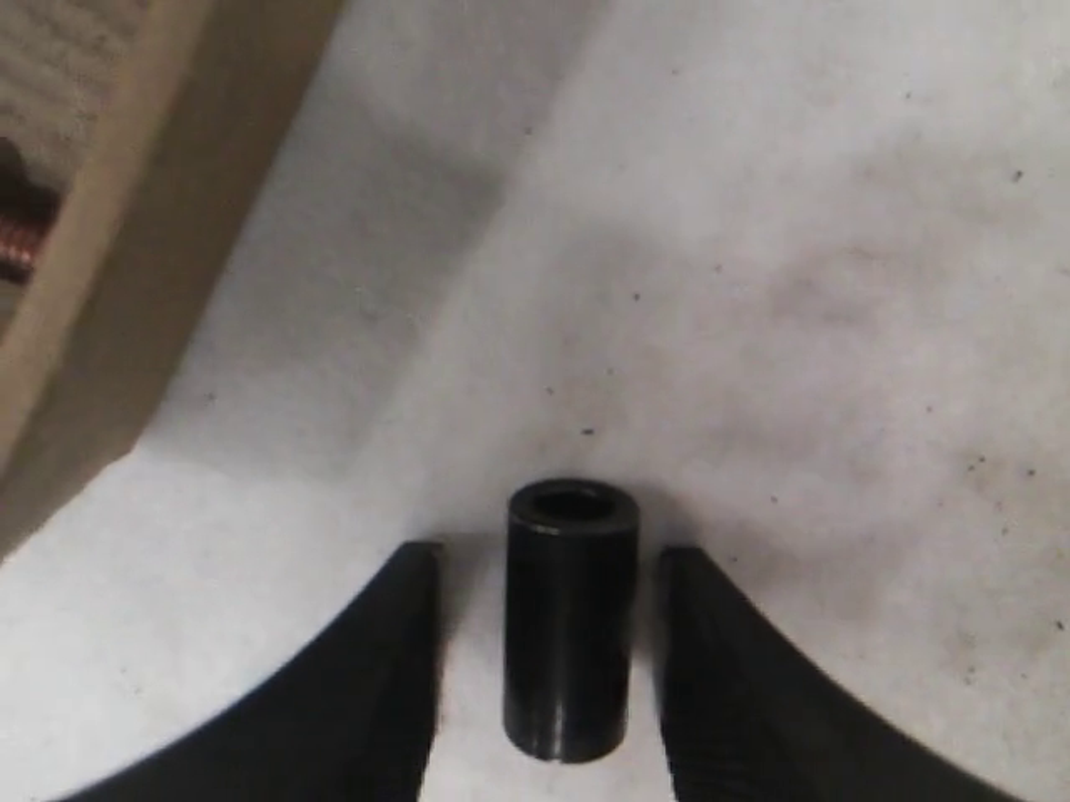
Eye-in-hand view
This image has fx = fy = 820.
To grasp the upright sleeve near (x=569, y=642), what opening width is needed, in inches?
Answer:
0.6in
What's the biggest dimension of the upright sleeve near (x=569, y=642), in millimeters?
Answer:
37mm
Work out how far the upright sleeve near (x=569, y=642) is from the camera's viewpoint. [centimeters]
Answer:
10.6cm
